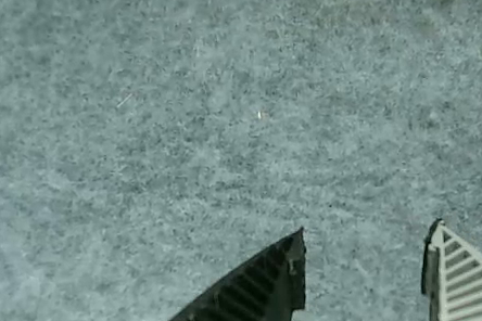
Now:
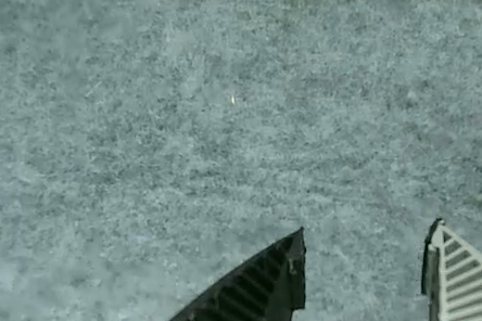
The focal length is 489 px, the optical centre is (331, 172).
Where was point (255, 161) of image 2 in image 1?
[280, 175]
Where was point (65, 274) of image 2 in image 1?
[91, 280]
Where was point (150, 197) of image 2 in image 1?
[176, 207]
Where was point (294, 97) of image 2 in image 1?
[319, 114]
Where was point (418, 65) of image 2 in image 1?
[440, 87]
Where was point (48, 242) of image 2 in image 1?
[76, 248]
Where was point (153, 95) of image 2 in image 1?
[182, 109]
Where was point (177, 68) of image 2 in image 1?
[206, 83]
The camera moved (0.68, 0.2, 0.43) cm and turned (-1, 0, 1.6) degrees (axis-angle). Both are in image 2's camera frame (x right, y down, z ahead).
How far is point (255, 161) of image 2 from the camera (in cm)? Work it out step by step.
In image 1: (280, 175)
Lens distortion: small
Without the rotation = (280, 175) rotated by (1, 0, -1.6) degrees = (280, 168)
Disparity in x = 280 − 255 = 25 px
Pixels from centre = 280 − 331 = -51 px
Depth = (focal length × move right − pixels from centre × move ahead) ÷ disparity = (489 × 0.68 − (-51) × 0.43) ÷ 25 = (332.52 − (-21.93)) ÷ 25 = 354.45 ÷ 25 = 14.2 cm
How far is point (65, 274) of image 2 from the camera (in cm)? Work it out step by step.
In image 1: (91, 280)
Lens distortion: small
Without the rotation = (91, 280) rotated by (1, 0, -1.6) degrees = (95, 278)
Disparity in x = 95 − 65 = 30 px
Pixels from centre = 95 − 331 = -236 px
Depth = (focal length × move right − pixels from centre × move ahead) ÷ disparity = (489 × 0.68 − (-236) × 0.43) ÷ 30 = (332.52 − (-101.48)) ÷ 30 = 434 ÷ 30 = 14.5 cm
